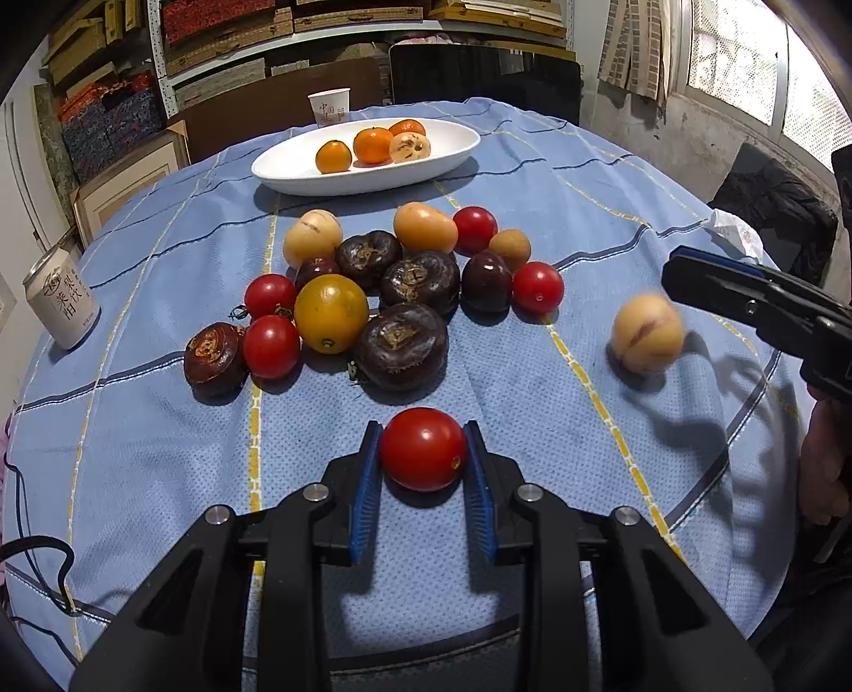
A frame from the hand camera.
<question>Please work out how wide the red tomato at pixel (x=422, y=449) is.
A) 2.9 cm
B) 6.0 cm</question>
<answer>A) 2.9 cm</answer>
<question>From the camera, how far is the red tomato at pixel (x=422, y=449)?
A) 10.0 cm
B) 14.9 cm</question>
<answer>A) 10.0 cm</answer>
